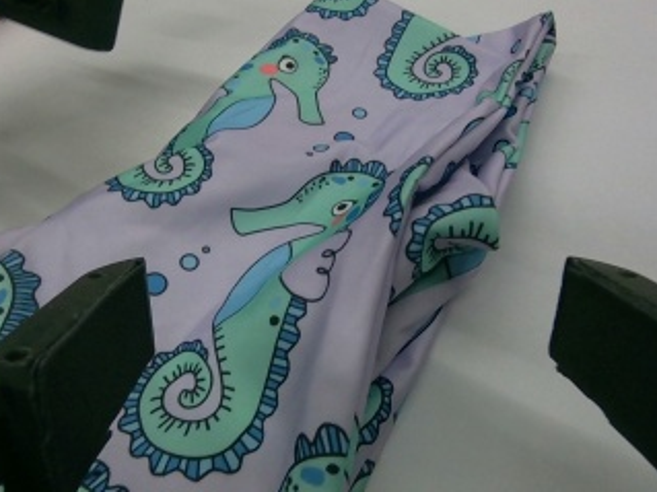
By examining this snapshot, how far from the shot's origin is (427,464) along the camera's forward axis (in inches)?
4.79

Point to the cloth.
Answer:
[307,235]

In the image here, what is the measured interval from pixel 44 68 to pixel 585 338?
1.158 ft

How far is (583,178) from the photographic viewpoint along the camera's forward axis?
171 millimetres

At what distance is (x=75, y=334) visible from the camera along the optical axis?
0.214 ft

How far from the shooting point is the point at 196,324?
0.15m

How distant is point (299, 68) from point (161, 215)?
0.302 feet

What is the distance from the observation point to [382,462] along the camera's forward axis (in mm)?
124

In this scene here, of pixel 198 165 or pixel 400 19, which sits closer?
pixel 198 165

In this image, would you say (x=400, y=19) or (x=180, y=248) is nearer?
(x=180, y=248)

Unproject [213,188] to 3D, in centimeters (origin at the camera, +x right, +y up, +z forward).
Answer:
(-4.5, 2.2, 17.2)

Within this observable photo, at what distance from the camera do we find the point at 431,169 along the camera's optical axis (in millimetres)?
129

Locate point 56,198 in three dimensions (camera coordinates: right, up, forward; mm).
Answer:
(-132, 23, 212)

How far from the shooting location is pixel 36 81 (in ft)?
0.95

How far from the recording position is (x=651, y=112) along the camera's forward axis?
18.5 cm

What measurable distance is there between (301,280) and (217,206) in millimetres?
63

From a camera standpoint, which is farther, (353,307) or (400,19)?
(400,19)

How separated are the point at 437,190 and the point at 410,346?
0.05 m
